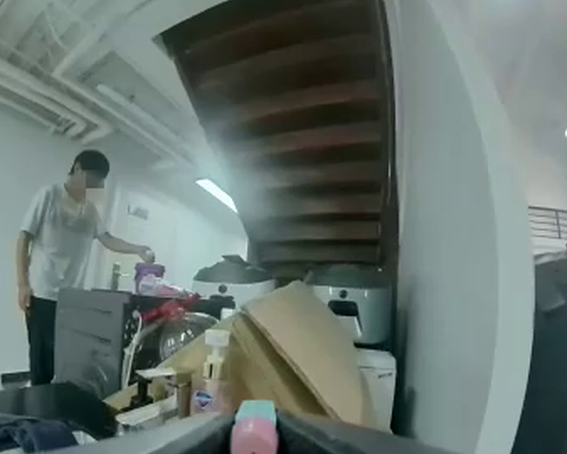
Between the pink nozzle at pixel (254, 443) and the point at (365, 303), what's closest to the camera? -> The pink nozzle at pixel (254, 443).
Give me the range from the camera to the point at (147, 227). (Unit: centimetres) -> 263 centimeters.
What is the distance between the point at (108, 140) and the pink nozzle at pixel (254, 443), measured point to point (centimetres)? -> 287 centimeters.
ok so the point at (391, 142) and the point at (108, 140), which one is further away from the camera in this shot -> The point at (108, 140).
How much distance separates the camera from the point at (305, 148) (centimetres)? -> 175 centimeters.
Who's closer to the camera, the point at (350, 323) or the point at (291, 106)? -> The point at (350, 323).
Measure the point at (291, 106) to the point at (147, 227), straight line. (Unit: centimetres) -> 201 centimeters.
